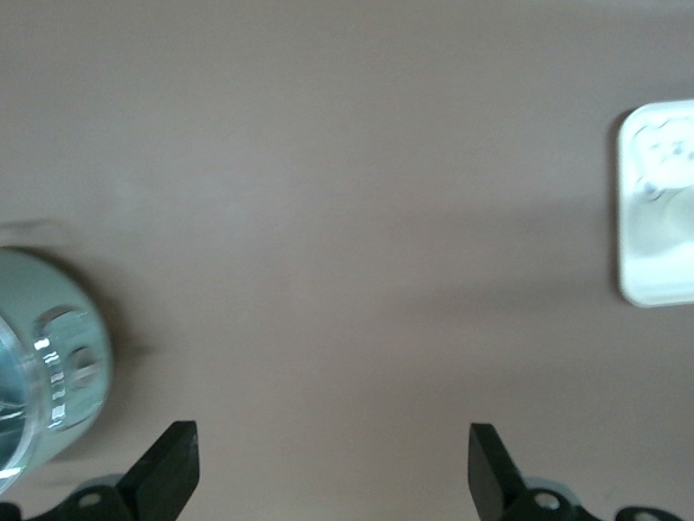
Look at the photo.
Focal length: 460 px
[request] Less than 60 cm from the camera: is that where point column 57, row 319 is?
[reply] Yes
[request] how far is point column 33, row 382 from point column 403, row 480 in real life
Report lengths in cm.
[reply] 41.0 cm
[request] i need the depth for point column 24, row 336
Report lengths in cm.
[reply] 41.7 cm
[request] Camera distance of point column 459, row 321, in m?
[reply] 0.530 m
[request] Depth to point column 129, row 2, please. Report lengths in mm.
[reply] 502 mm
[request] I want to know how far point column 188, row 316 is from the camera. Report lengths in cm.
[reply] 54.0 cm
